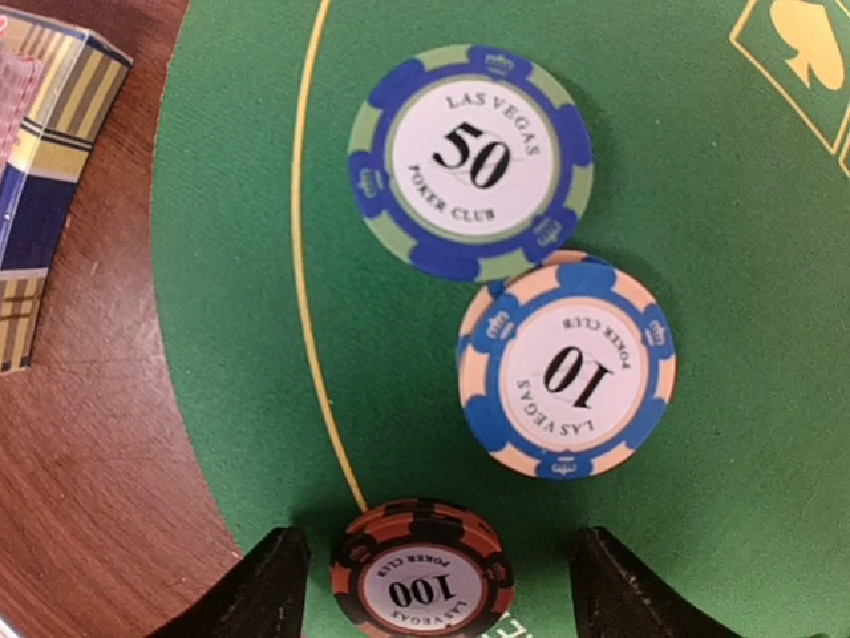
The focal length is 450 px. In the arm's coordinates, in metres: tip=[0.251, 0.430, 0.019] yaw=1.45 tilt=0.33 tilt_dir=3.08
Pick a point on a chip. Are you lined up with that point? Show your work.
Chip: at (470, 158)
Spot straight below the gripper: (439, 557)
Offset right in the picture: about 0.006 m
Offset up in the picture: about 0.080 m
Picture right, in the arm's axes = (cos(yaw), sin(yaw)) = (cos(1.45), sin(1.45)) = (0.121, 0.993)
Picture up, in the arm's axes = (-sin(yaw), cos(yaw)) = (-0.993, 0.121)
Move = offset right * picture right + offset up * picture up = 0.006 * (0.121, 0.993) + 0.080 * (-0.993, 0.121) = (-0.079, 0.016) m
Goal = tip + move = (0.251, 0.430) + (-0.079, 0.016) = (0.172, 0.446) m
Length of the move = sqrt((-0.079)^2 + 0.016^2) = 0.081 m
Lined up (within 0.02 m)? 0.081 >= 0.02, so no
